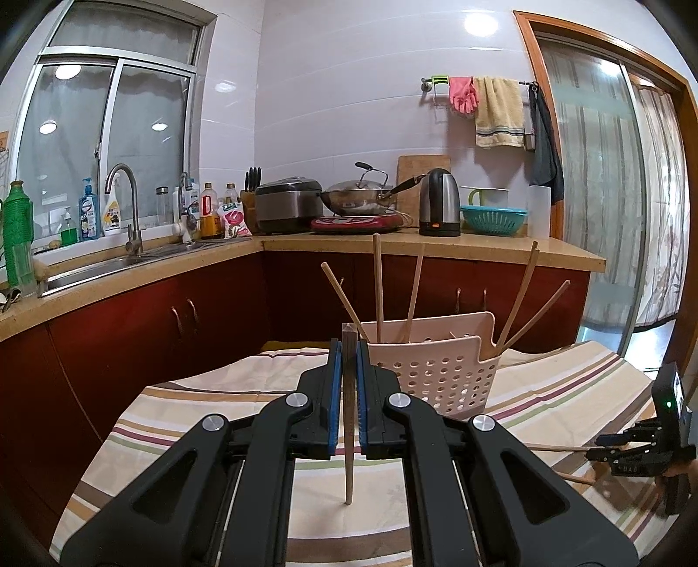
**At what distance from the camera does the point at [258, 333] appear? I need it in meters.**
About 0.960 m

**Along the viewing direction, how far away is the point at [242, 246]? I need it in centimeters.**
About 85.5 cm

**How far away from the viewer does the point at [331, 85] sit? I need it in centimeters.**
About 123.1 cm

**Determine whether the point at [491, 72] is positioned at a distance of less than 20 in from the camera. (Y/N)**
N

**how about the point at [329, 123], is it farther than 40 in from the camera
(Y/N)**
Y

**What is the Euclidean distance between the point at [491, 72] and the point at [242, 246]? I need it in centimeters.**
About 139.4 cm

